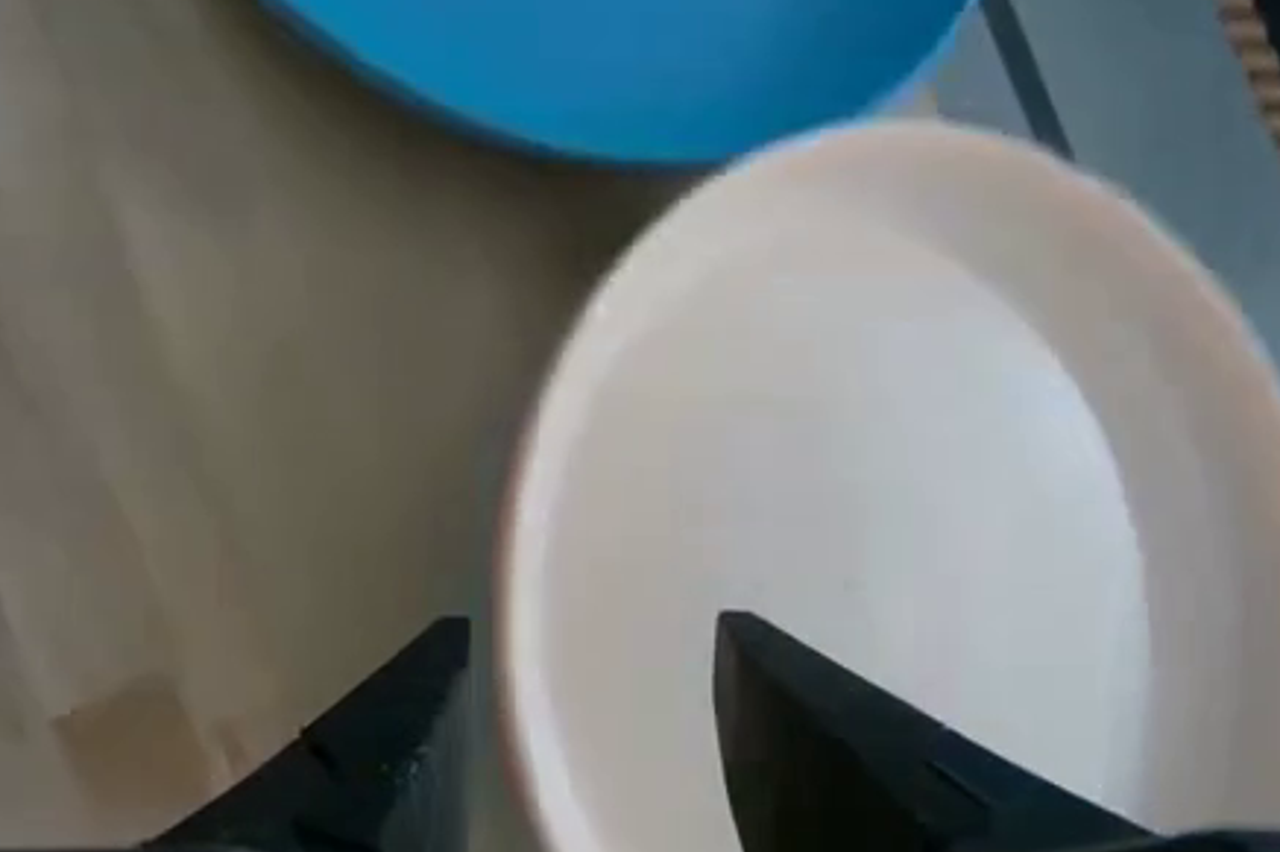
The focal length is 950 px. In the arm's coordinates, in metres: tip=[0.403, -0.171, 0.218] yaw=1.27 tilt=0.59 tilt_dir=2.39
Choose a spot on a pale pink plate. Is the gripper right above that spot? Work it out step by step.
Pale pink plate: pixel (932, 551)
Spot straight below the gripper: (358, 652)
Gap right in the picture ≈ 0.098 m
Gap up in the picture ≈ 0.021 m
Picture right, in the arm's axes = (cos(yaw), sin(yaw)) = (cos(1.27), sin(1.27)) = (0.296, 0.955)
Picture up, in the arm's axes = (-sin(yaw), cos(yaw)) = (-0.955, 0.296)
Move = gap right * picture right + gap up * picture up = 0.098 * (0.296, 0.955) + 0.021 * (-0.955, 0.296) = (0.009, 0.100) m
Target = tip + move = (0.403, -0.171) + (0.009, 0.100) = (0.412, -0.071) m
Distance to move = sqrt(0.009^2 + 0.100^2) = 0.100 m
Lined up (within 0.02 m)? 0.100 >= 0.02, so no
